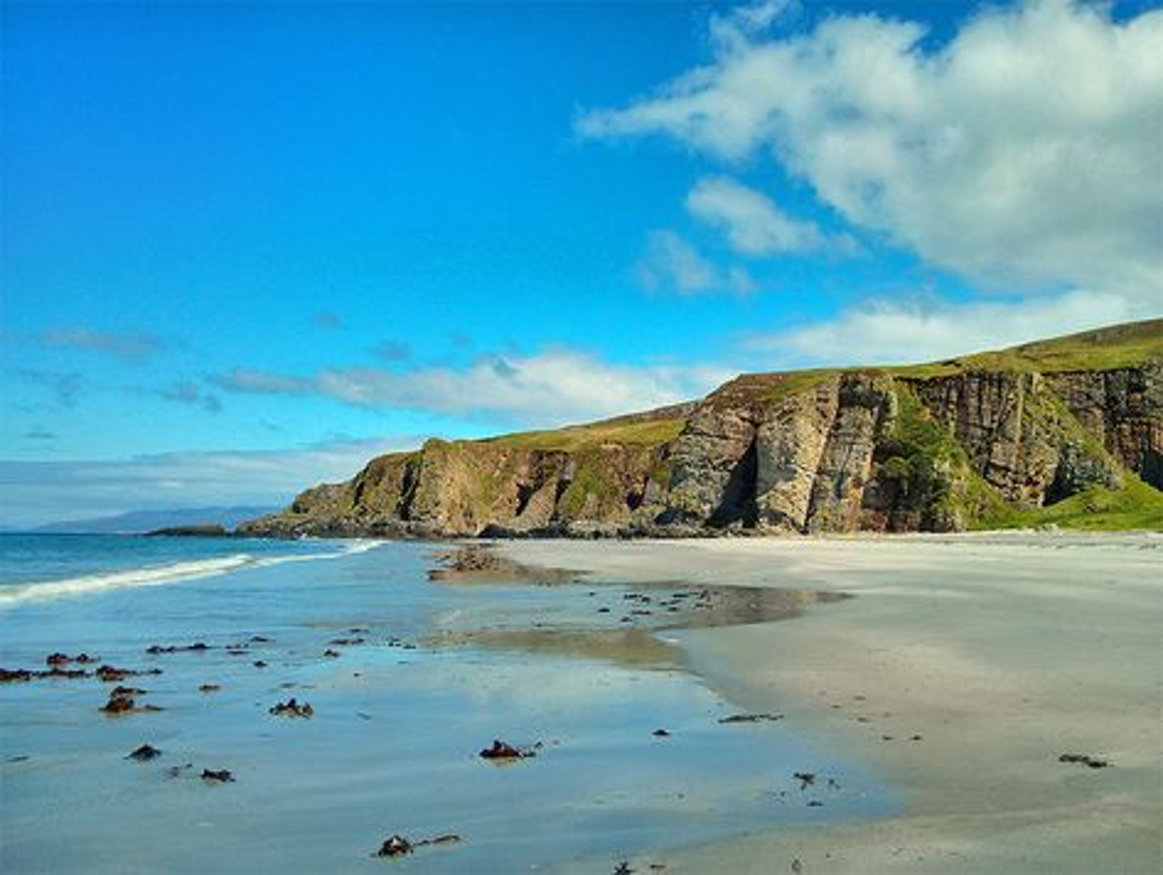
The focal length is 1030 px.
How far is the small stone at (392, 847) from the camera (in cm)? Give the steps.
Opposite edges: (375, 853), (414, 848)
Physical size ≈ 24.4 cm
Apparent size = √((414 - 375)² + (853 - 848)²) = 39 px
Depth = focal length × physical size / apparent size = 1030 × 24.4 / 39 = 644.4 cm
